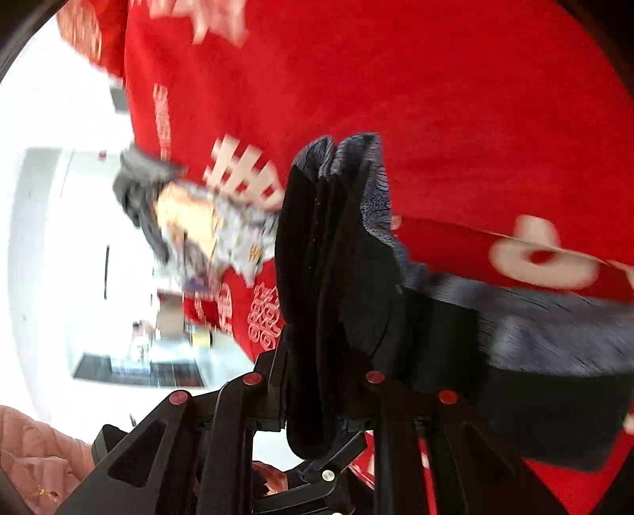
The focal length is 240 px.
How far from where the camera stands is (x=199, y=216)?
0.671m

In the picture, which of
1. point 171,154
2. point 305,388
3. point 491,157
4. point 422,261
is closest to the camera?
point 305,388

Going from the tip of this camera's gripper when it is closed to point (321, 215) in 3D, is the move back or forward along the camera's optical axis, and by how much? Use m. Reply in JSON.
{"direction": "back", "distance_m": 0.027}

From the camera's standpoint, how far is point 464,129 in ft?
0.496

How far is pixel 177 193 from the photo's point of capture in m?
0.644

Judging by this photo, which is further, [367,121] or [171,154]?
[171,154]

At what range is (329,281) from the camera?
0.098 m

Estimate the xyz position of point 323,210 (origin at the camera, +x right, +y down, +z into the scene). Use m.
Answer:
(0.005, -0.024, 0.102)

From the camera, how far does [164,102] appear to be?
31.9 centimetres

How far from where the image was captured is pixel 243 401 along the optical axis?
0.222 ft

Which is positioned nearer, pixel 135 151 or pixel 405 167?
pixel 405 167

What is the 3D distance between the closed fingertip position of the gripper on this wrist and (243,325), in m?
0.687

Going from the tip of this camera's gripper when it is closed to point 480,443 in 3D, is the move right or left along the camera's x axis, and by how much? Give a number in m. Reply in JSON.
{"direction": "right", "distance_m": 0.048}

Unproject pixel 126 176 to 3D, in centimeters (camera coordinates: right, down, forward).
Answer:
(-60.6, -30.1, 59.1)

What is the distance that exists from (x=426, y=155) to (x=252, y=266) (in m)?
0.575

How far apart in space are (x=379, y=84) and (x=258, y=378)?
0.742ft

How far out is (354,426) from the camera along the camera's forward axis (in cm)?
6.7

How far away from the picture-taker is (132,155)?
1.824 feet

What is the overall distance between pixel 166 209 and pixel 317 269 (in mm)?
730

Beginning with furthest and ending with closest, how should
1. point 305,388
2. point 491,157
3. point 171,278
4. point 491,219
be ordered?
point 171,278 > point 491,219 > point 491,157 > point 305,388

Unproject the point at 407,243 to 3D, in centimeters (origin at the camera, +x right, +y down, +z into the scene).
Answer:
(14.6, -3.8, 34.9)

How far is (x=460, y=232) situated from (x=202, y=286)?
0.908m

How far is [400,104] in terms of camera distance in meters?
0.168

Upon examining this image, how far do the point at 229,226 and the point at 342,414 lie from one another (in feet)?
2.159

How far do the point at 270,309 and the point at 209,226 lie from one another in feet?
1.010

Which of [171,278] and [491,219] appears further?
[171,278]

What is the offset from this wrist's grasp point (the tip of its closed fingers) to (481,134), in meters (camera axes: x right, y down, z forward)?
(0.141, -0.148, 0.014)
